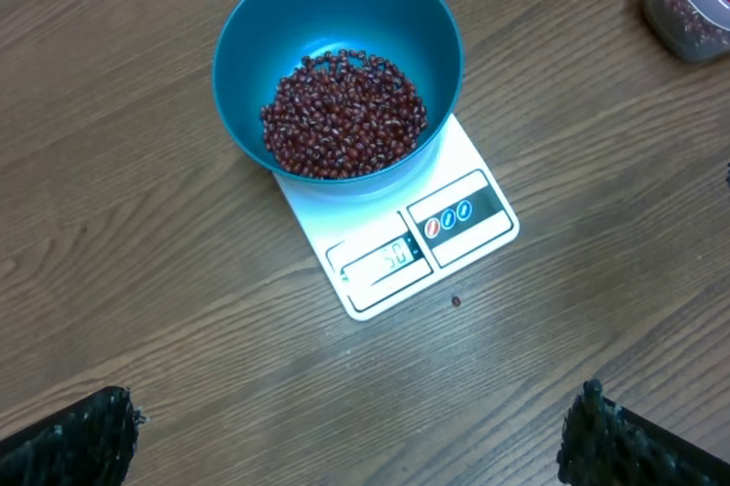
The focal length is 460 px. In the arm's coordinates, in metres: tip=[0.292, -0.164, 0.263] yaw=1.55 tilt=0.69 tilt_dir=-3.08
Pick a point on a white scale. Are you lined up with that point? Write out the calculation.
White scale: pixel (401, 226)
Spot straight below the gripper: (378, 374)
Error right in the picture: about 0.018 m
Error up in the picture: about 0.113 m
Picture right, in the arm's axes = (cos(yaw), sin(yaw)) = (cos(1.55), sin(1.55)) = (0.021, 1.000)
Picture up, in the arm's axes = (-sin(yaw), cos(yaw)) = (-1.000, 0.021)
Move = error right * picture right + error up * picture up = 0.018 * (0.021, 1.000) + 0.113 * (-1.000, 0.021) = (-0.113, 0.020) m
Goal = tip + move = (0.292, -0.164) + (-0.113, 0.020) = (0.179, -0.144) m
Distance to move = sqrt((-0.113)^2 + 0.020^2) = 0.115 m
Lined up (within 0.02 m)? 0.115 >= 0.02, so no
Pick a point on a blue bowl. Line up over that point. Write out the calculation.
Blue bowl: pixel (279, 30)
Spot straight below the gripper: (378, 374)
Error right in the picture: about -0.076 m
Error up in the picture: about 0.257 m
Picture right, in the arm's axes = (cos(yaw), sin(yaw)) = (cos(1.55), sin(1.55)) = (0.021, 1.000)
Picture up, in the arm's axes = (-sin(yaw), cos(yaw)) = (-1.000, 0.021)
Move = error right * picture right + error up * picture up = -0.076 * (0.021, 1.000) + 0.257 * (-1.000, 0.021) = (-0.259, -0.071) m
Goal = tip + move = (0.292, -0.164) + (-0.259, -0.071) = (0.033, -0.235) m
Distance to move = sqrt((-0.259)^2 + (-0.071)^2) = 0.269 m
Already lined up (within 0.02 m)? 0.269 >= 0.02, so no
